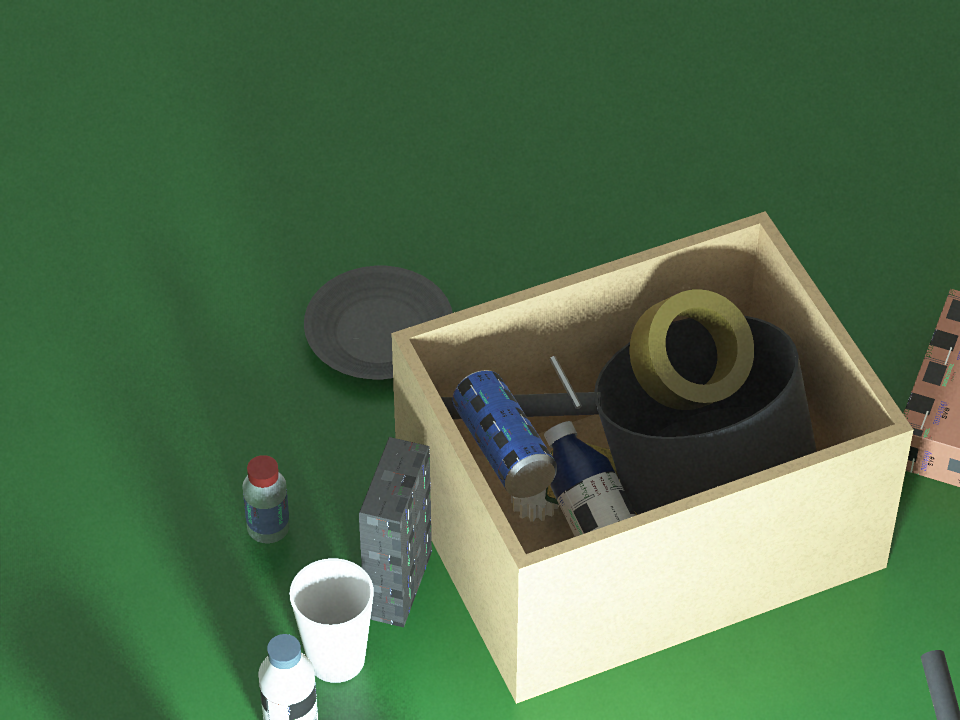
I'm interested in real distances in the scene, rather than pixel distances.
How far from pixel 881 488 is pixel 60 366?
0.873m

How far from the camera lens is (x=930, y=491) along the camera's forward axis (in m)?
2.783

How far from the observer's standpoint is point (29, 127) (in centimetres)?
311.1

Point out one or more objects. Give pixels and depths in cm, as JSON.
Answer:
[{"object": "bottle", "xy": [287, 682], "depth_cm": 250.9}, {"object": "box", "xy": [397, 529], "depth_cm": 255.4}]

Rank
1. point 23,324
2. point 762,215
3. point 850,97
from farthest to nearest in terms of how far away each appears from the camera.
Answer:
point 850,97 → point 23,324 → point 762,215

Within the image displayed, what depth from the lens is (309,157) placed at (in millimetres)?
3081

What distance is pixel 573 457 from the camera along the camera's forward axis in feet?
8.722

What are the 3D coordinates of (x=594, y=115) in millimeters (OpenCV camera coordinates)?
(130, -277, 3124)

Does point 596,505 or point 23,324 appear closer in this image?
point 596,505

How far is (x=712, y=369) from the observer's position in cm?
275.9

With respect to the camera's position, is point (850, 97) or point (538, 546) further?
point (850, 97)

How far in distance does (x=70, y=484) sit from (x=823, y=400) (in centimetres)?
76.1

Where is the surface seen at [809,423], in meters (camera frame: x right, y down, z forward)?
(0.318, 0.061, 2.659)

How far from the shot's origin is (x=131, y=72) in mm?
3167

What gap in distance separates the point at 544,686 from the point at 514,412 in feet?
0.868

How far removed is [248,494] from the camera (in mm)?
2693

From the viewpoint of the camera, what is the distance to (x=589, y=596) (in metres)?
2.535

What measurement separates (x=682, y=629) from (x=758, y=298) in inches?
14.20
